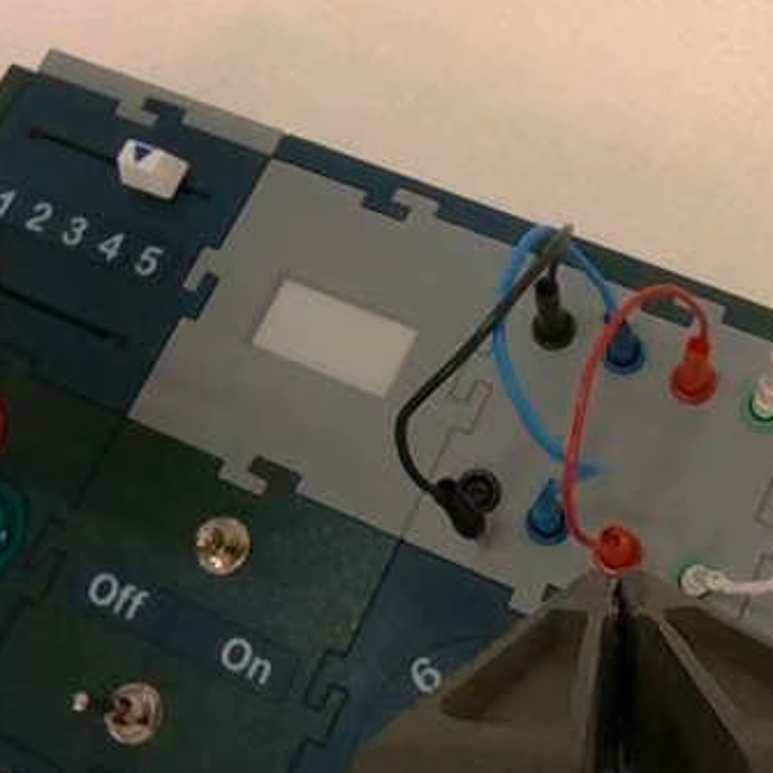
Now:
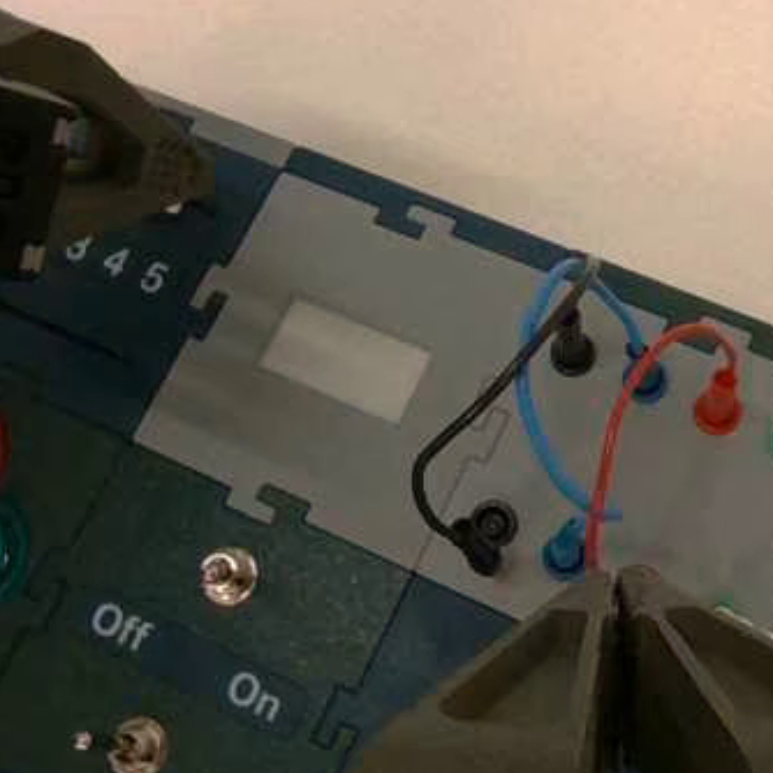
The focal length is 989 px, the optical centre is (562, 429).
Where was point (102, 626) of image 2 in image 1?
[99, 595]
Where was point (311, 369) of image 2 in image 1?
[301, 347]
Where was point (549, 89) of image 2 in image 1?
[532, 83]
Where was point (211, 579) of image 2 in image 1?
[205, 548]
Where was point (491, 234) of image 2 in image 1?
[474, 216]
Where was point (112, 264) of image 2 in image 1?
[107, 249]
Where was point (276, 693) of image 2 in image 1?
[268, 657]
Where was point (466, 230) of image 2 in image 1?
[448, 211]
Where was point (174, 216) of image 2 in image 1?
[168, 201]
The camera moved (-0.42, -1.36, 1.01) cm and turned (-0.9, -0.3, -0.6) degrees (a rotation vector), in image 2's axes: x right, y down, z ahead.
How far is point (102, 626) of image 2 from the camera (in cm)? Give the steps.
Same point in image 1: (99, 595)
Lens distortion: small
With the camera's turn undone = (99, 595) rotated by (0.9, 0.3, 0.6) degrees = (105, 574)
Shift in y = 574 - 626 = -52 px
Pixels from centre = 574 - 429 = 145 px
Depth = (focal length * move down - pixels from centre * move ahead) / shift = (989 * (-1.36) - 145 * 1.01) / (-52) = (-1345.04 - 146.45) / (-52) = -1491.49 / (-52) = 28.7 cm
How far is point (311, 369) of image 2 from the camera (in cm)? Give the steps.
Same point in image 1: (301, 347)
Lens distortion: small
With the camera's turn undone = (301, 347) rotated by (0.9, 0.3, 0.6) degrees = (307, 329)
Shift in y = 329 - 369 = -40 px
Pixels from centre = 329 - 429 = -100 px
Depth = (focal length * move down - pixels from centre * move ahead) / shift = (989 * (-1.36) - (-100) * 1.01) / (-40) = (-1345.04 - (-101)) / (-40) = -1244.04 / (-40) = 31.1 cm
